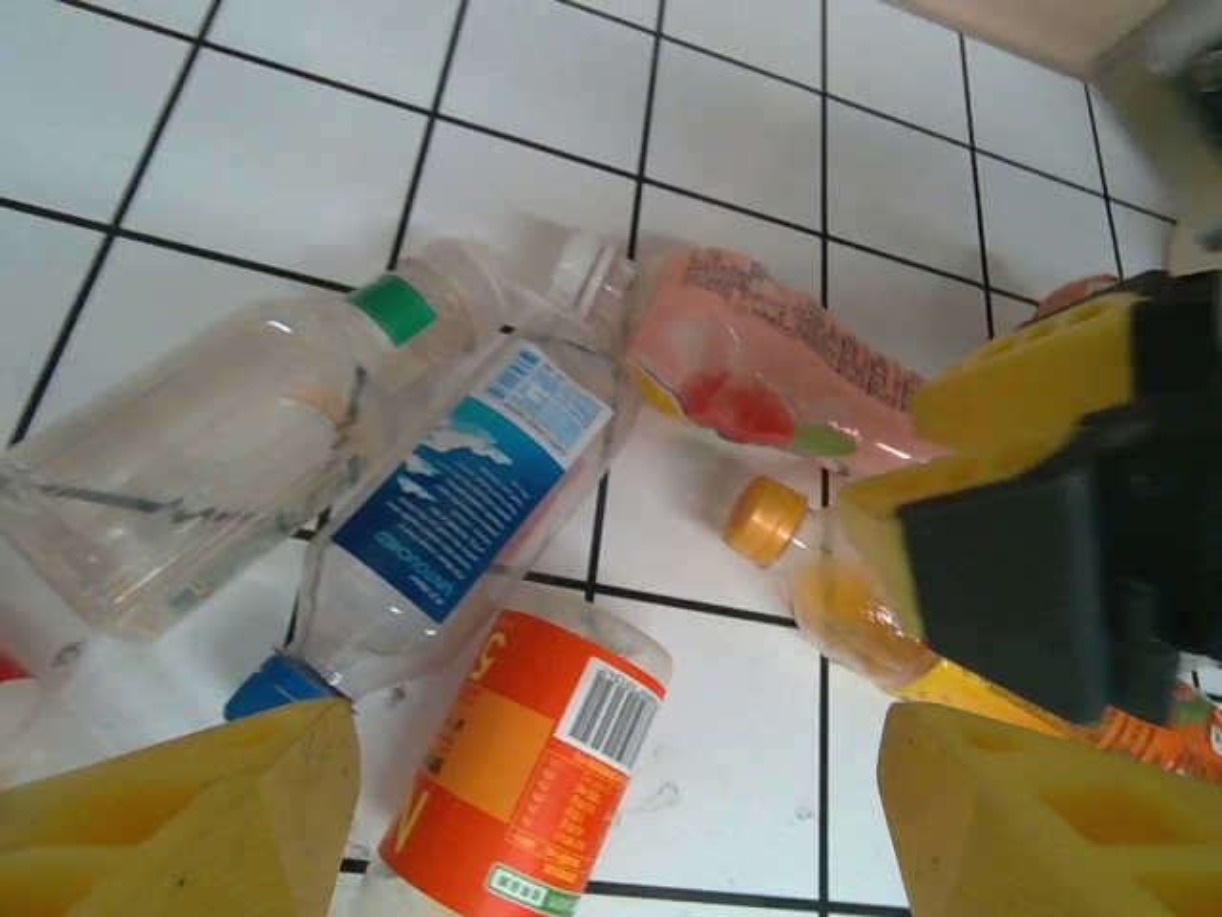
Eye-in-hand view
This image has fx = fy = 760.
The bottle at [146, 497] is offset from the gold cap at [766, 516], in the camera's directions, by 17.9 cm to the left, 1.0 cm up and 7.0 cm back.
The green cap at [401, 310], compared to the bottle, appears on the right side in the image.
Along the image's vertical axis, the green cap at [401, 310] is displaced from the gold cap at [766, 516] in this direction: up.
